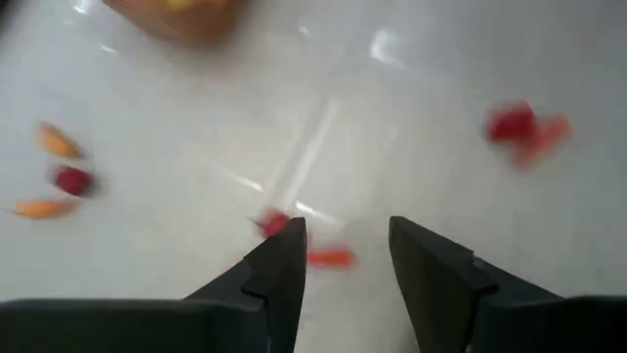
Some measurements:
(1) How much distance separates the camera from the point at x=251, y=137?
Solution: approximately 30.4 cm
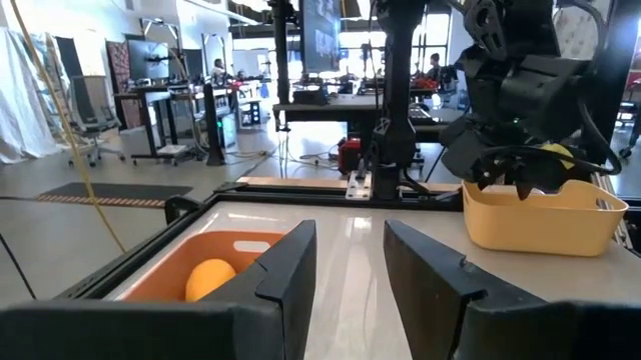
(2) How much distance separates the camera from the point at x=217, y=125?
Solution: approximately 421.7 cm
